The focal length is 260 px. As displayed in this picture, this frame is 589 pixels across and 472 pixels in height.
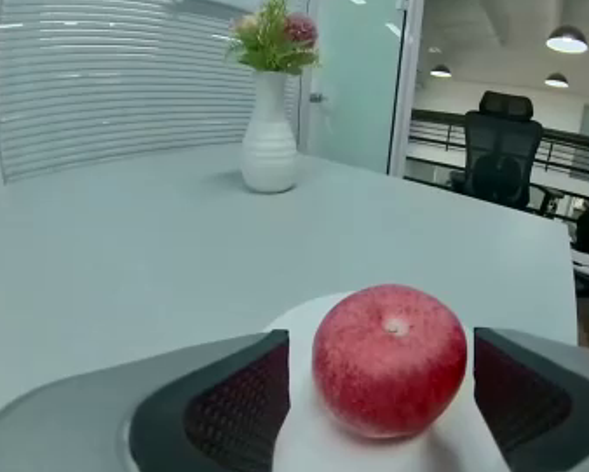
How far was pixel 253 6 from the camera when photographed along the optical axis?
2.695 ft

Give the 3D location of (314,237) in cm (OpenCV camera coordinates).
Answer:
(2.3, 0.2, 31.8)

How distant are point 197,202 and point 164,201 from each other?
0.061 m

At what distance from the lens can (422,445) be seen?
0.329 feet

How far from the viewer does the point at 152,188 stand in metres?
0.503

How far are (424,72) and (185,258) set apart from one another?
18.096 feet

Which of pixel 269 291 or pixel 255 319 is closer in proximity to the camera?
pixel 255 319

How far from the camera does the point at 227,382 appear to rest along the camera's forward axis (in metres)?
0.066

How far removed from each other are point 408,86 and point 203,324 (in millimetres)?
2021

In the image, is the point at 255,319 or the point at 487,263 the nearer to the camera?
the point at 255,319

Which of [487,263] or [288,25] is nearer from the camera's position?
[487,263]

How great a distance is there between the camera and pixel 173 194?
18.50 inches

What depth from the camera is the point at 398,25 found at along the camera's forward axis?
1.466m

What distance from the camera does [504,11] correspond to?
7.263 feet

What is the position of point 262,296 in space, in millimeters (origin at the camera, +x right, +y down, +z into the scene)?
(-27, 50, 226)

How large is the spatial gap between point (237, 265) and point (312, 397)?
6.25 inches

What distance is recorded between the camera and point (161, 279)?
25.2 centimetres

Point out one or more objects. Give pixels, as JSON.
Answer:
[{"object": "apple", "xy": [389, 361]}]
